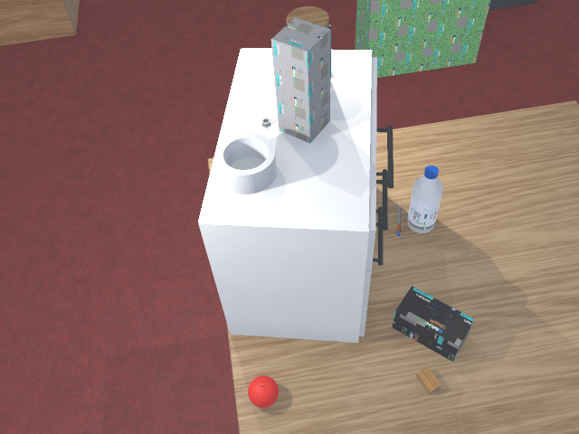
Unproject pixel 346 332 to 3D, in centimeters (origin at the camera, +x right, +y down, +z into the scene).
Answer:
(11.9, 23.9, 119.9)

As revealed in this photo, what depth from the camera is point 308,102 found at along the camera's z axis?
97.6cm

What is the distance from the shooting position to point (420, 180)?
130.2 cm

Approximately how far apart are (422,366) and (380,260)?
0.779 feet

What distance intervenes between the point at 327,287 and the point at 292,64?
1.321 feet

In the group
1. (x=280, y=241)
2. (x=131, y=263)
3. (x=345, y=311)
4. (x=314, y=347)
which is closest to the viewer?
(x=280, y=241)

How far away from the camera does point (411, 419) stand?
1127mm

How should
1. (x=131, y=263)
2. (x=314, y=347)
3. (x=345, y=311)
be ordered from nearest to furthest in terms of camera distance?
(x=345, y=311) → (x=314, y=347) → (x=131, y=263)

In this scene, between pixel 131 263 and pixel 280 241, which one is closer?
pixel 280 241

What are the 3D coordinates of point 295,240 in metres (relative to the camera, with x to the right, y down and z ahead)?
(0.010, 0.038, 0.959)

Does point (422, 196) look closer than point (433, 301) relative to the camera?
No

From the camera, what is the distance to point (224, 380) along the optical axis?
84.57 inches

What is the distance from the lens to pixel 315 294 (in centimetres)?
109.0

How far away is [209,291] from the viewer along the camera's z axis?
2388mm

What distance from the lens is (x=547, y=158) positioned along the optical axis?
1.53 metres

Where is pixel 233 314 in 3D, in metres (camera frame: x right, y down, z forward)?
(-0.114, 0.199, 1.185)

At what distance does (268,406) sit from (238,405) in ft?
0.23

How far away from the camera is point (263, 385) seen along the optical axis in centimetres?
112.5

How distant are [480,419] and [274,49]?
31.24 inches

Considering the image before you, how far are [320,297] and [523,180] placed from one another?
2.332 feet

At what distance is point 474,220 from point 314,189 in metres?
0.60

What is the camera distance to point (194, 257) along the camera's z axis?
249.9cm
